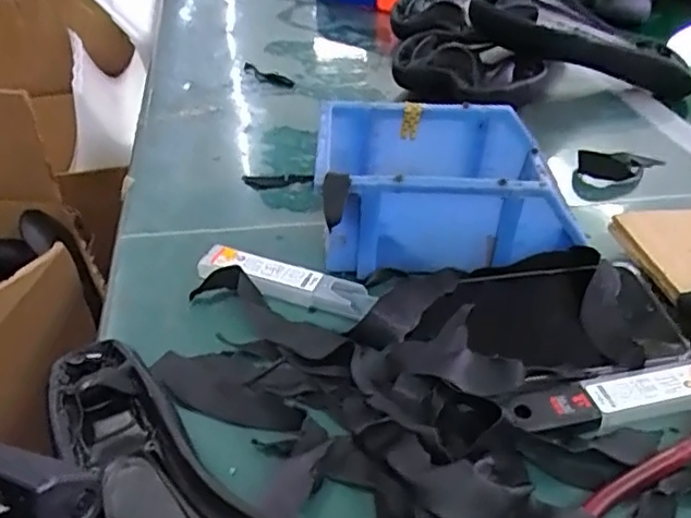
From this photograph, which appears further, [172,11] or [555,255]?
[172,11]

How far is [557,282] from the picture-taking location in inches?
16.21

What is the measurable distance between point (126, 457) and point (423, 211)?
0.730ft

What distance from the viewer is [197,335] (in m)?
0.384

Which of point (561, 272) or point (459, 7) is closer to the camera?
point (561, 272)

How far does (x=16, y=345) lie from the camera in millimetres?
696

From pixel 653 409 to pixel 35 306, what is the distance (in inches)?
24.08

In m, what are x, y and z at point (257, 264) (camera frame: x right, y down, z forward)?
(-0.057, 0.004, 0.424)

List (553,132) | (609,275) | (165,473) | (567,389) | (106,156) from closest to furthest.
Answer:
1. (165,473)
2. (567,389)
3. (609,275)
4. (553,132)
5. (106,156)

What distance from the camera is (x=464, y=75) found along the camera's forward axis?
2.055ft

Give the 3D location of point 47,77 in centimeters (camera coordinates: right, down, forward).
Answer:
(-49.3, -29.9, 106.7)

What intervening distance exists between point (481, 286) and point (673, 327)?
0.112 meters

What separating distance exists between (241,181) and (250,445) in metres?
0.260

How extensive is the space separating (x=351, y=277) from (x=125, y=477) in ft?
0.655

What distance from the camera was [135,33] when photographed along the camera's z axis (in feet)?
2.738

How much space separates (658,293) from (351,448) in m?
0.232

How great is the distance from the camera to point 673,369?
0.360 metres

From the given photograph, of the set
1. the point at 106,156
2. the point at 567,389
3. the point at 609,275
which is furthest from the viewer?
the point at 106,156

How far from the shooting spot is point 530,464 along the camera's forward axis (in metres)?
0.322

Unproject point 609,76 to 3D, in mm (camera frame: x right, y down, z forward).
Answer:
(286, -197, 701)

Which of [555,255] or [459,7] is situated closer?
[555,255]

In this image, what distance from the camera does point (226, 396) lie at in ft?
1.132

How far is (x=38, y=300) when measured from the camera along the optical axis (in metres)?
0.700
